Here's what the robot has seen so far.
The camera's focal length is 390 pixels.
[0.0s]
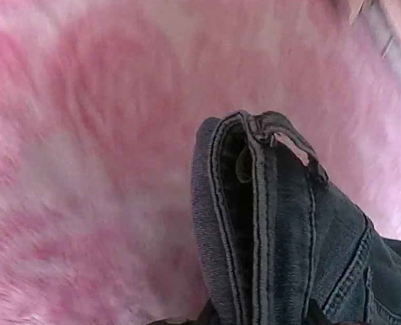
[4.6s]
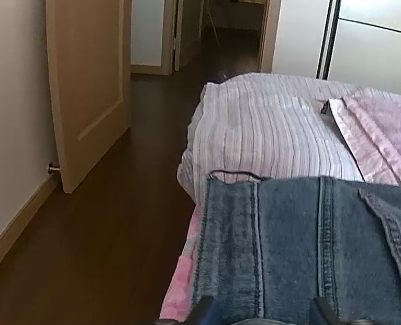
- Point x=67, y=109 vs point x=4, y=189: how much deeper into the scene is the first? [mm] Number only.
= 302
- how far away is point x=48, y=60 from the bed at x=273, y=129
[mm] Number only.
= 1202
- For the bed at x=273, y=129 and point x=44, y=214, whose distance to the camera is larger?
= point x=44, y=214
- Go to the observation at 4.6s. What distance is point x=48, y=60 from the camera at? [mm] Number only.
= 1550
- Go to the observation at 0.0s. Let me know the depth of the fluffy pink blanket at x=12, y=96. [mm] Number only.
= 178
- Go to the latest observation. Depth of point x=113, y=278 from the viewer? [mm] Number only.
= 1282
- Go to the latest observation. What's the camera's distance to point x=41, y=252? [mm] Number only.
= 1387
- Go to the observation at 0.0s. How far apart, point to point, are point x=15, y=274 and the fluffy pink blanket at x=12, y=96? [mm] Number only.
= 84
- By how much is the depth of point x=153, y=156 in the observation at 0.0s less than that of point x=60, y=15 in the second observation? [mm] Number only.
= 1263
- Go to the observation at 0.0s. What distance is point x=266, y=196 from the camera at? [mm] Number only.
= 136
